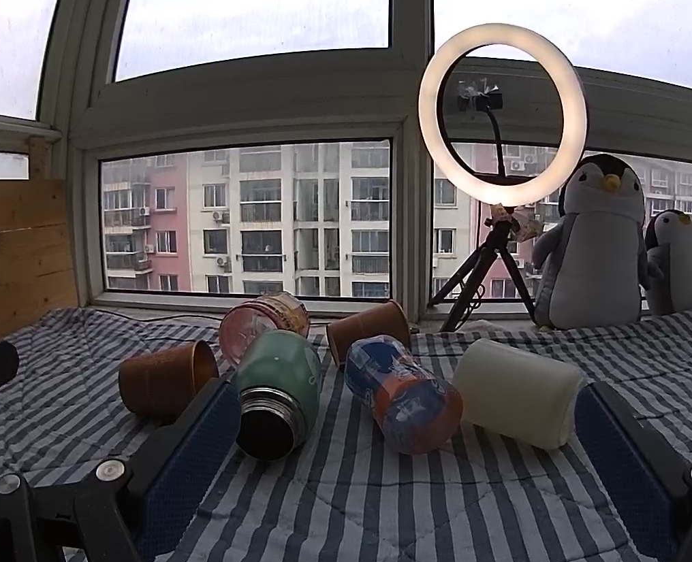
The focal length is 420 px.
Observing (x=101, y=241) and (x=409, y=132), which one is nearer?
(x=409, y=132)

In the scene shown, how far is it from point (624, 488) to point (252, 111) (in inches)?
28.56

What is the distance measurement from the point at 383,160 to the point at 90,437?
614 millimetres

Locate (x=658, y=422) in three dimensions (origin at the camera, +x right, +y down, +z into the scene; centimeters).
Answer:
(27.3, 13.2, 28.5)

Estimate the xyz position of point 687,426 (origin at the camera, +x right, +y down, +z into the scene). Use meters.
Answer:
(0.295, 0.136, 0.264)

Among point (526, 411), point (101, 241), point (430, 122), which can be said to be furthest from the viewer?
point (101, 241)

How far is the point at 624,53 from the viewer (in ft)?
1.951

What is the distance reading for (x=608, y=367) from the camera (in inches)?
16.57

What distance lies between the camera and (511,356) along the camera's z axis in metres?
0.314

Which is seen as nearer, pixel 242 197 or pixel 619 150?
pixel 619 150

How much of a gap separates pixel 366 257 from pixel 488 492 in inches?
21.48

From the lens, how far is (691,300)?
52.7cm

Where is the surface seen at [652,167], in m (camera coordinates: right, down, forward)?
(0.579, -0.216, 0.626)

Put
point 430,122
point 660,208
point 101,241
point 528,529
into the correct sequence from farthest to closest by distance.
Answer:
point 101,241
point 660,208
point 430,122
point 528,529

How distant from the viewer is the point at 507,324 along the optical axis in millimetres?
658

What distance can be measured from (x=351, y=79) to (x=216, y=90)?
244mm

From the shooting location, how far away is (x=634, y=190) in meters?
0.537

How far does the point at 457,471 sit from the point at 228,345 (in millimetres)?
287

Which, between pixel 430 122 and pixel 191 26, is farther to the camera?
pixel 191 26

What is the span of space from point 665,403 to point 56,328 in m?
0.850

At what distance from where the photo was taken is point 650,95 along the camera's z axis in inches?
21.61

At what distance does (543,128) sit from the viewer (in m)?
0.585

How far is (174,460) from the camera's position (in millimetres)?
79
